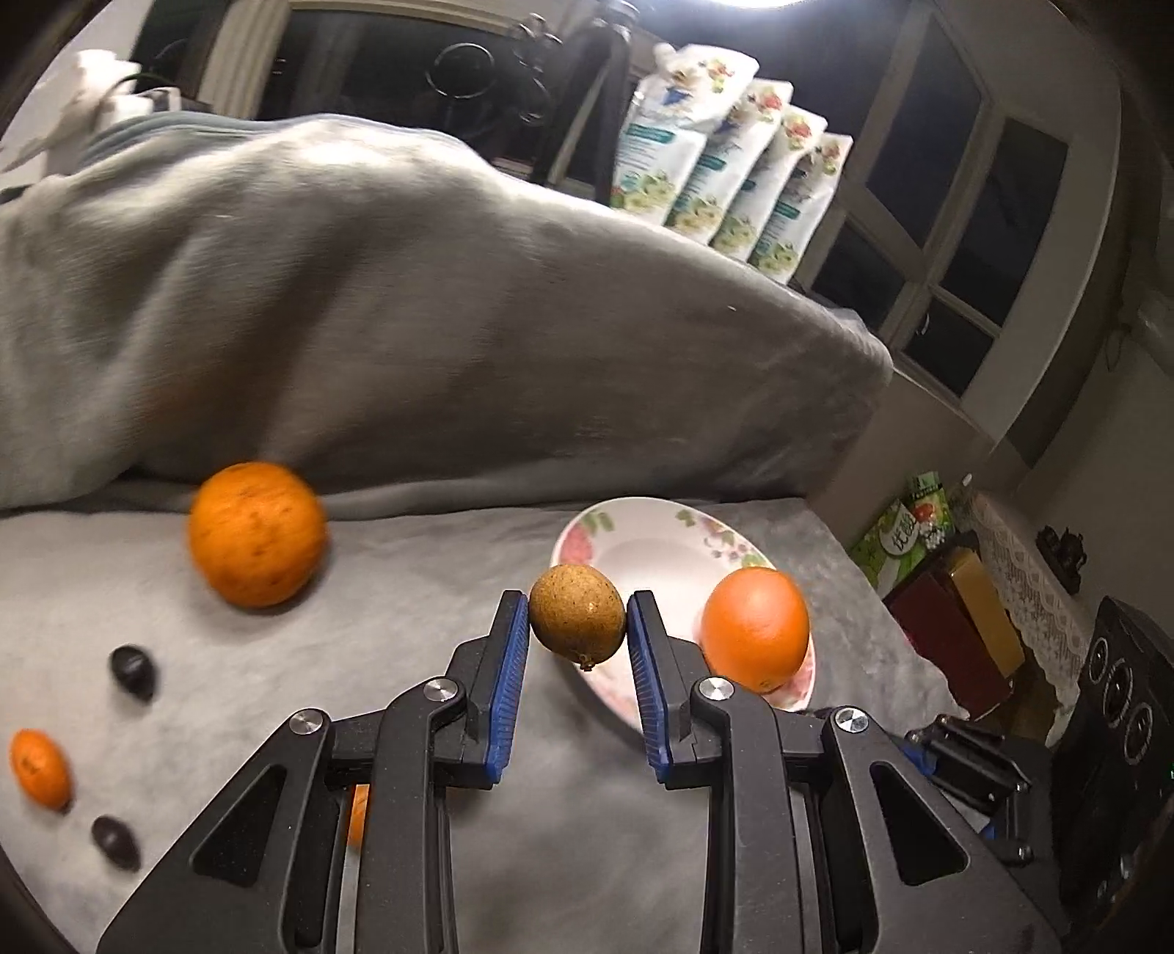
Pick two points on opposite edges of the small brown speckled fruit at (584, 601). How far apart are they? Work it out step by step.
Actual size ≈ 2.5 cm
Edge pixels: (554, 652), (601, 574)
Apparent size = √((601 − 554)² + (652 − 574)²) = 91 px
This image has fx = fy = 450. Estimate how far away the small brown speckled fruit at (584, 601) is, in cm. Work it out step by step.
Distance from the camera = focal length × actual size / apparent size = 450 × 2.5 / 91 = 12.4 cm
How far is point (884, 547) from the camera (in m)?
0.664
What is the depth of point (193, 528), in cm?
15.1
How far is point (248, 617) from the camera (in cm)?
17.2
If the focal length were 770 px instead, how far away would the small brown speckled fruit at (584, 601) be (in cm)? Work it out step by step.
Distance from the camera = focal length × actual size / apparent size = 770 × 2.5 / 91 = 21.2 cm
